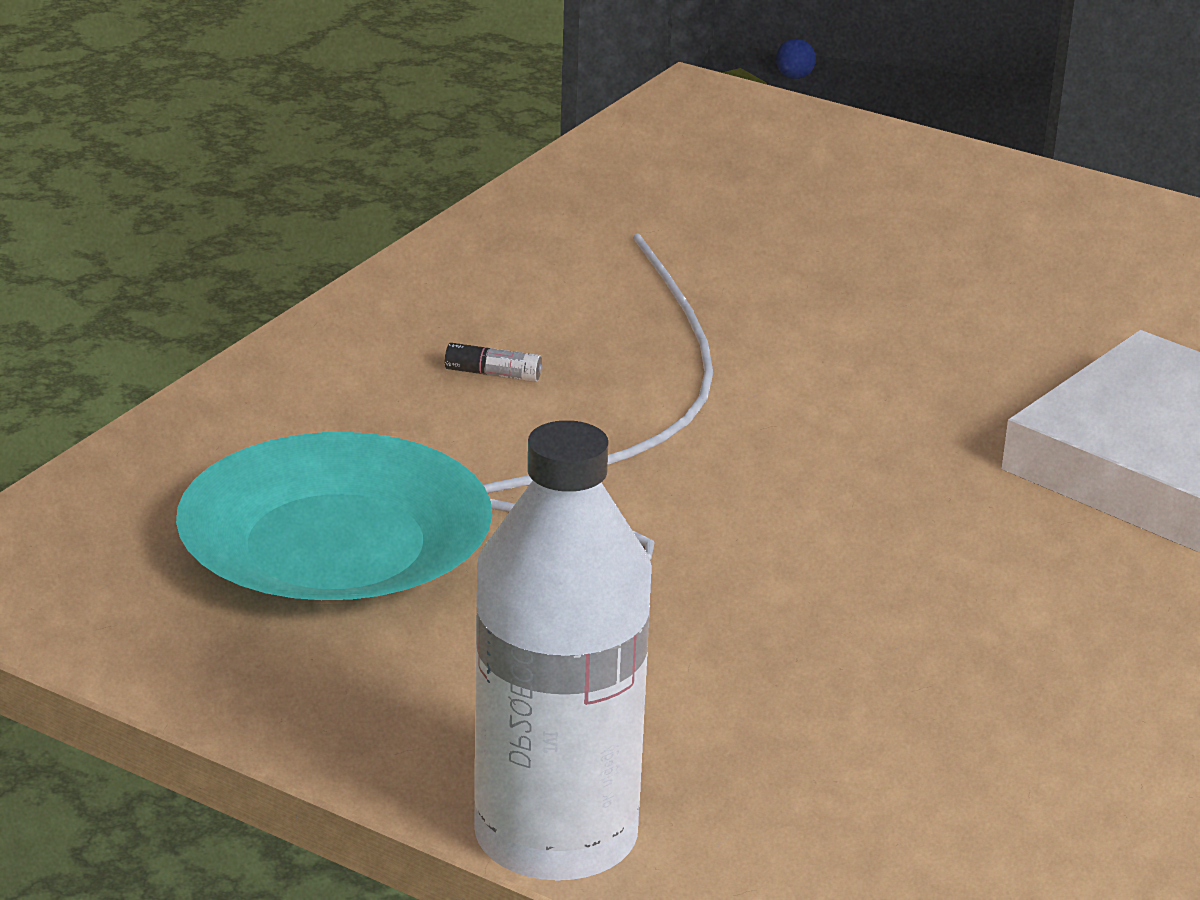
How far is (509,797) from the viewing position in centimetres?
102.4

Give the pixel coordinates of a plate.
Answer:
(334, 516)

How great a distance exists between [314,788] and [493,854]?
3.43 inches

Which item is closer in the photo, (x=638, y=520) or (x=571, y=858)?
(x=571, y=858)

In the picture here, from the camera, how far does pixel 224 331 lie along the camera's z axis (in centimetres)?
339.3

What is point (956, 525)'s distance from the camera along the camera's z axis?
4.182 ft

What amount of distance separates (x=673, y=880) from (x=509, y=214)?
60.7 cm

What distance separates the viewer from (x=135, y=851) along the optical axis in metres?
2.498

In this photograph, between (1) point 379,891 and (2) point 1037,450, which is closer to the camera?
(2) point 1037,450

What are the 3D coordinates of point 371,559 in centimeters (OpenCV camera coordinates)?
(-10.7, 5.1, 122.5)

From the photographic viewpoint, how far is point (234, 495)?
4.113 ft

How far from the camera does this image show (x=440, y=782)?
1.090m

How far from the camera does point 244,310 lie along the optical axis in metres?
3.444

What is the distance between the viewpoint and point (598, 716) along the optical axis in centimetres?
100.1

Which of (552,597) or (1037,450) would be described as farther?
(1037,450)

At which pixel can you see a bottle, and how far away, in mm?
(561,668), 985 mm

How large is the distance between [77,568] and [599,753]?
1.066 ft

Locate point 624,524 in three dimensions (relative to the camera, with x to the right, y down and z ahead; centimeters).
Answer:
(0.9, 2.8, 99.1)

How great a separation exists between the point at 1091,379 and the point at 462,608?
36.3 cm
